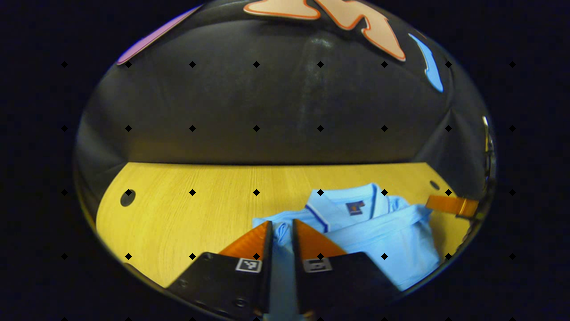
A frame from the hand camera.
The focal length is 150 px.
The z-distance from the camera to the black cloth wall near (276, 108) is 19.8 centimetres.
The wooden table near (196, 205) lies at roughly 18.5 centimetres from the camera.
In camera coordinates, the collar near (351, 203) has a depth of 20.4 centimetres.
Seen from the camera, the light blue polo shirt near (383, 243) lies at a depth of 13.1 centimetres.
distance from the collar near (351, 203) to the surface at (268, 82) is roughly 24.2 centimetres
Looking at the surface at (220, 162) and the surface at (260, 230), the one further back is the surface at (220, 162).
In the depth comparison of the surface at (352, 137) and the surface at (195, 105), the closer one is the surface at (195, 105).
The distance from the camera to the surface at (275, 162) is 28.3 centimetres.
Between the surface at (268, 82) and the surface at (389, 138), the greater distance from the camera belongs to the surface at (389, 138).
